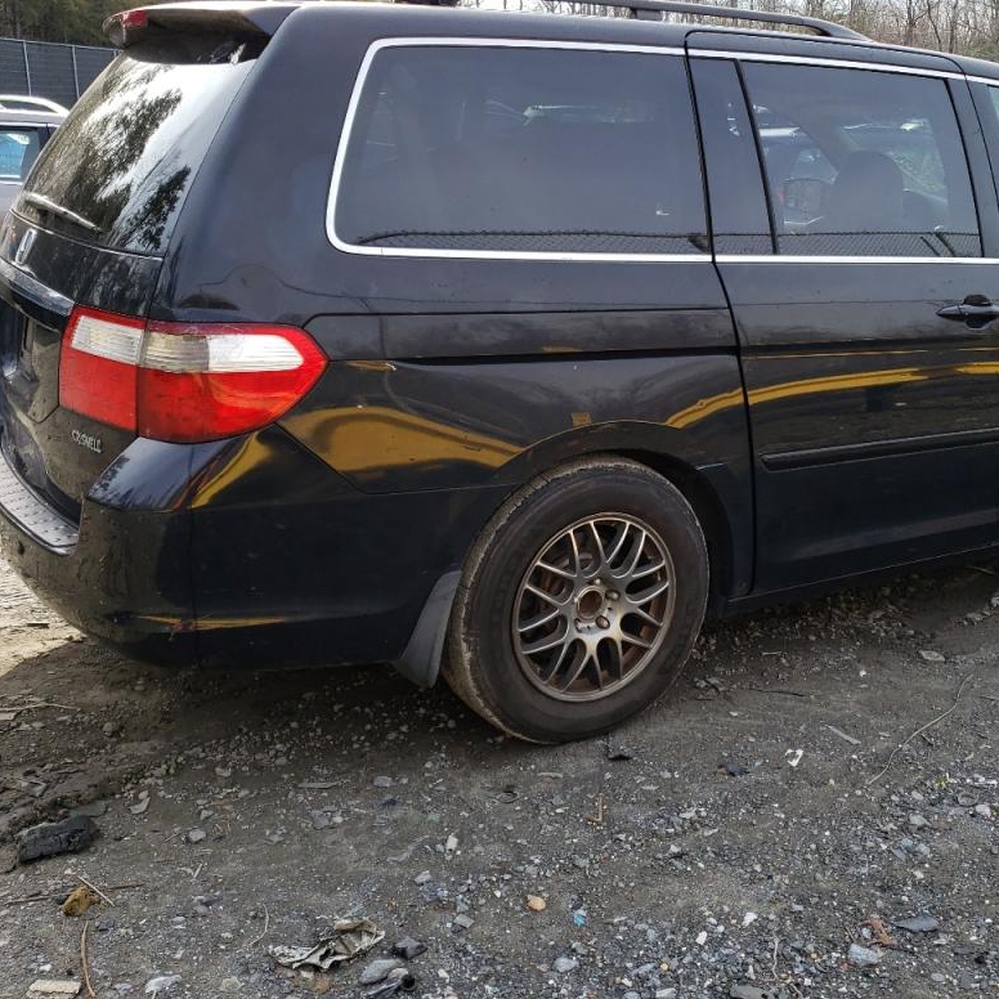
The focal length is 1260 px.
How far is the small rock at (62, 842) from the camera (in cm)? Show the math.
Opposite edges: (16, 847), (99, 829)
Physical size ≈ 19.4 cm
Apparent size = √((99 - 16)² + (847 - 829)²) = 85 px
Depth = focal length · physical size / apparent size = 1260 · 19.4 / 85 = 287.6 cm
